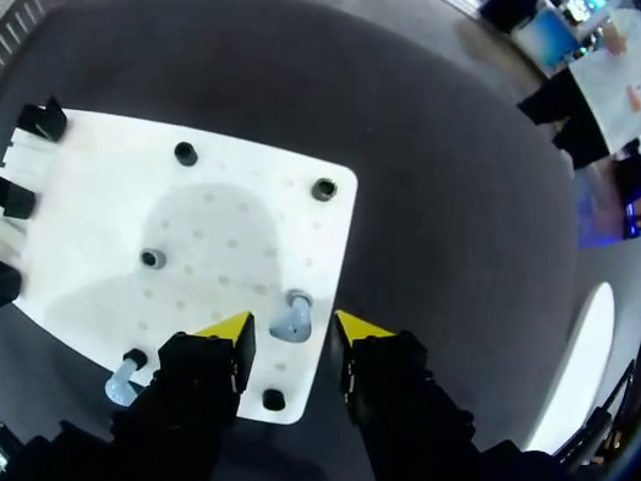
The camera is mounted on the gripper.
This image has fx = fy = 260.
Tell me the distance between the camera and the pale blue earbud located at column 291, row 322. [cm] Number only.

10.6

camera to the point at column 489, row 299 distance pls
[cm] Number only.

17.0

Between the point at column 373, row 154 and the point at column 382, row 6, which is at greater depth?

point at column 382, row 6

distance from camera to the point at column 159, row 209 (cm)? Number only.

12.1

